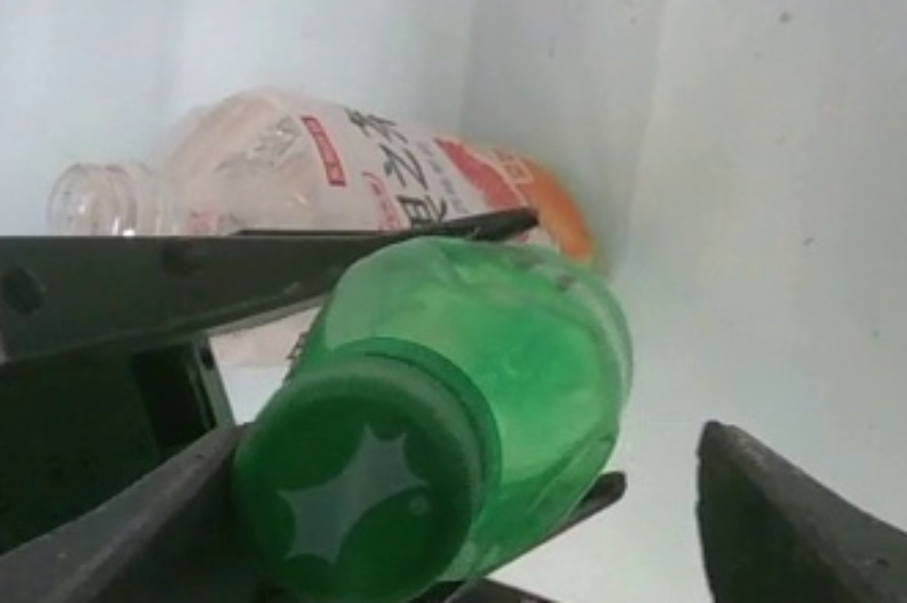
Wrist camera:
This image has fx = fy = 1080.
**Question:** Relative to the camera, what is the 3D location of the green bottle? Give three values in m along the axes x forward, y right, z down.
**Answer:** 0.122, -0.005, 0.011

